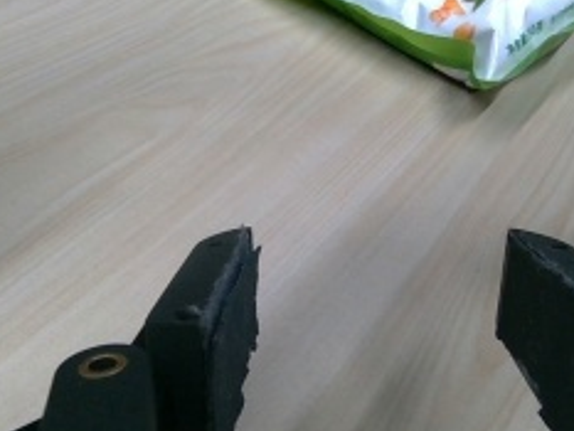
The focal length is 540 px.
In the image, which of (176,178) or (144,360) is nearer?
(144,360)

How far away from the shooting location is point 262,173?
0.224 m

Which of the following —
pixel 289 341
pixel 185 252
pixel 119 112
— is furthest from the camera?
pixel 119 112

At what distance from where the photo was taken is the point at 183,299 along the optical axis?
0.254 feet

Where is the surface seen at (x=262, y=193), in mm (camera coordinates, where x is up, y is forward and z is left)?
(9, 216, 9)

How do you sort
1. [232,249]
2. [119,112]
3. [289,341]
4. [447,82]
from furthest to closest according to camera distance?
[447,82], [119,112], [289,341], [232,249]

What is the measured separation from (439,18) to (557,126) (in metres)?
0.079

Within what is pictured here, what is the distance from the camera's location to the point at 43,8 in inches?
12.01

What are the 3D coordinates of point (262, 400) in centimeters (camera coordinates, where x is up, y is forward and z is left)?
(-5.5, 15.7, 0.7)

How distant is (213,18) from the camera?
12.08 inches

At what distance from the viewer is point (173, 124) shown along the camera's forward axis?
243 millimetres

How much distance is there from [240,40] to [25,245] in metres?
0.157

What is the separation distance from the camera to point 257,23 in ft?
1.006

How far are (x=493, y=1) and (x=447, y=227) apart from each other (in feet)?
0.409

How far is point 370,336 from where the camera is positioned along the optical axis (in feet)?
0.568

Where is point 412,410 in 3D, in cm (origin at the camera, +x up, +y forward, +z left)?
(-5.9, 15.6, -3.8)

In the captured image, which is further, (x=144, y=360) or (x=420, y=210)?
(x=420, y=210)

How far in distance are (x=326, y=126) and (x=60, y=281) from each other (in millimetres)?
129

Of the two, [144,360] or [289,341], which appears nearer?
[144,360]

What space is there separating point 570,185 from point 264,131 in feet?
0.450

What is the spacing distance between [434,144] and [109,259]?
146 millimetres

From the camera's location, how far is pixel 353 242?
0.200 metres

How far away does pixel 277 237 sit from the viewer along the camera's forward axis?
200 millimetres
